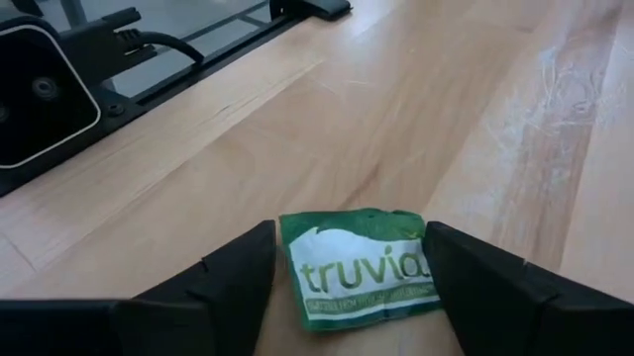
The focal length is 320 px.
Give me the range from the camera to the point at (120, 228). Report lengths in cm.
10.2

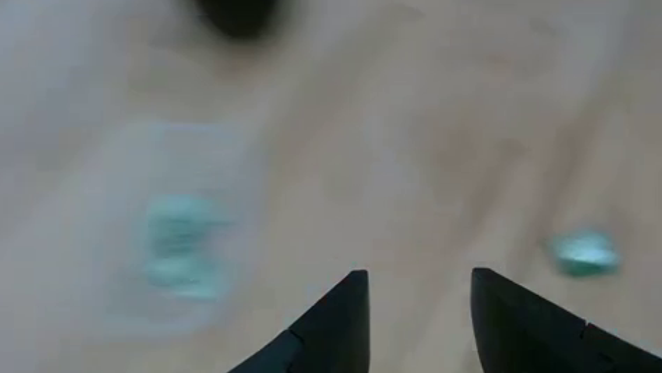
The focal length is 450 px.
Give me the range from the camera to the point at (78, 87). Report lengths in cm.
40.3

